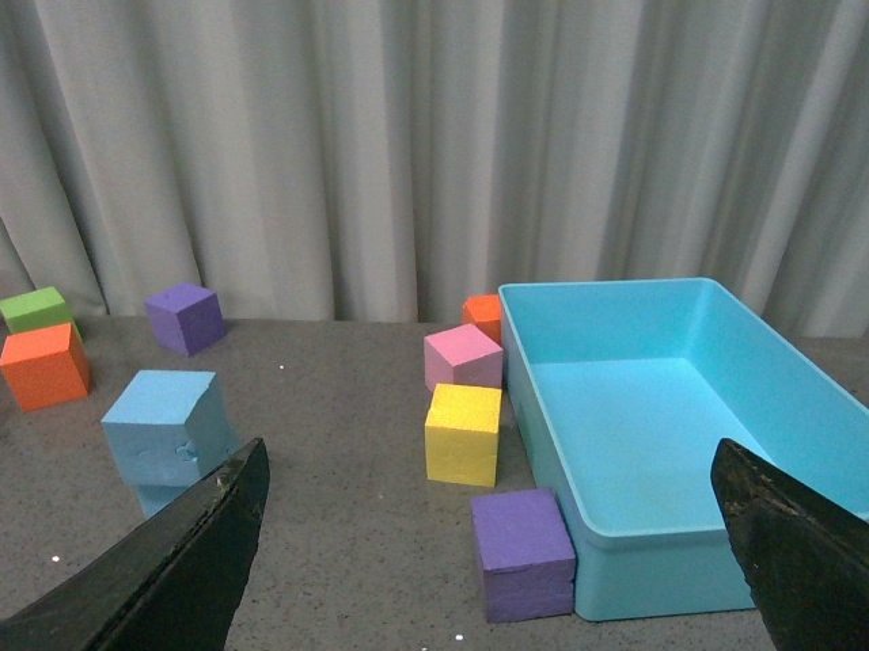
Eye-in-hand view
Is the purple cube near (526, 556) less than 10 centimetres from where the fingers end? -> No.
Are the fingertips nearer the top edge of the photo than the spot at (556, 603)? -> Yes.
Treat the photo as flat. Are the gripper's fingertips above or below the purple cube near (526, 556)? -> Above.
